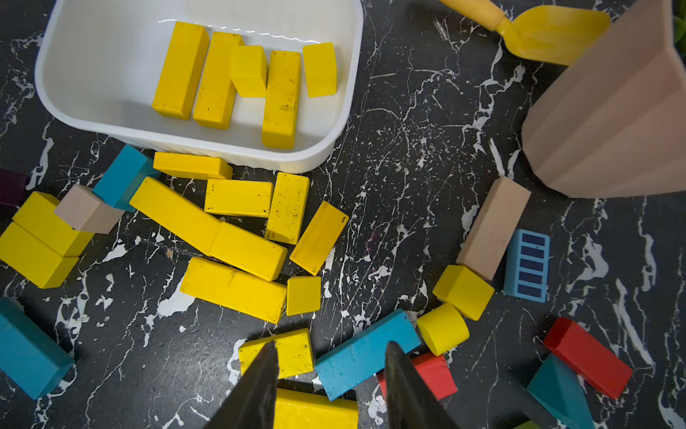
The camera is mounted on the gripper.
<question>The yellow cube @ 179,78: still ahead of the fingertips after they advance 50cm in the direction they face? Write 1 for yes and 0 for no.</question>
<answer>0</answer>
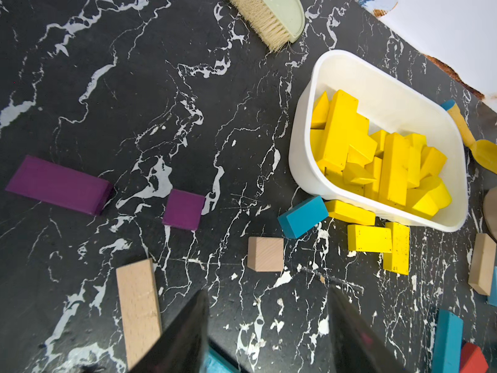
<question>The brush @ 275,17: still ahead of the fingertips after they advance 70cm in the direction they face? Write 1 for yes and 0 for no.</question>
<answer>0</answer>
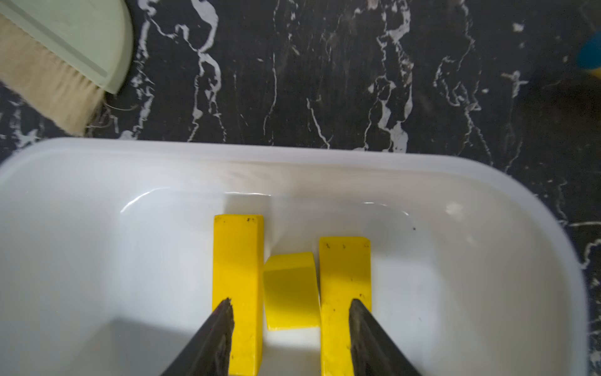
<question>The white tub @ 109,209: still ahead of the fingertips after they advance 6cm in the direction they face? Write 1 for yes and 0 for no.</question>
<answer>0</answer>
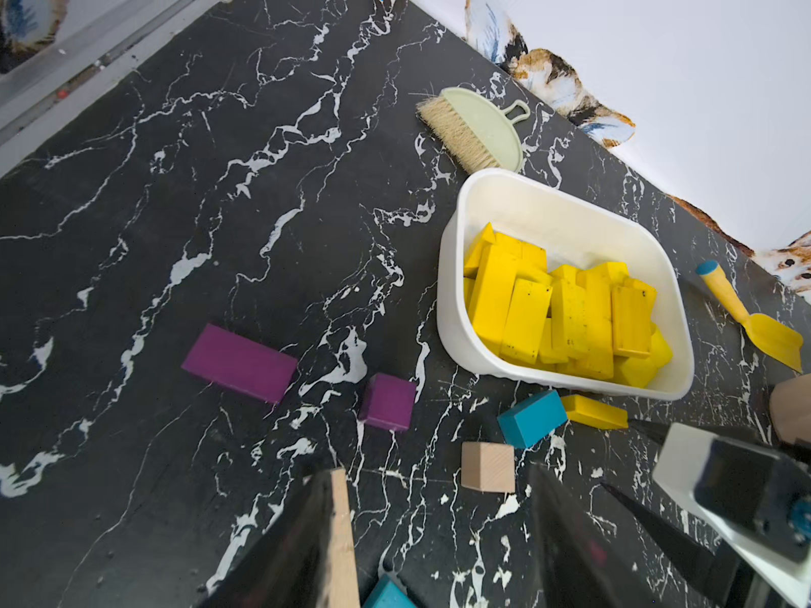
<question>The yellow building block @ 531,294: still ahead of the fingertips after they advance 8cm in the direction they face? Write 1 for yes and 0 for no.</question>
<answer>1</answer>
